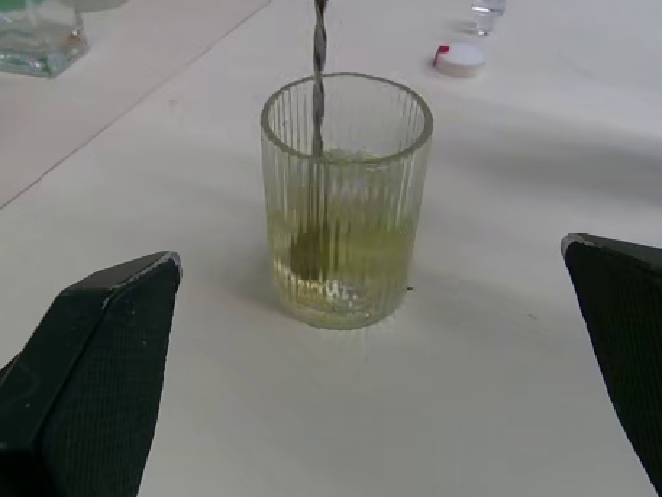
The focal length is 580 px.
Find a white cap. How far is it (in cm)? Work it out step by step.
Location: (457, 58)
Opposite edges: (433, 60), (484, 60)
Size in the image = 484 - 433 = 51 px
Real size ~ 3.9 cm
Depth = focal length * real size / size in the image = 580 * 3.9 / 51 = 44.4 cm
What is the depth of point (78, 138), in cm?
37.4
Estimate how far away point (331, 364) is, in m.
0.244
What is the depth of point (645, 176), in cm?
34.9
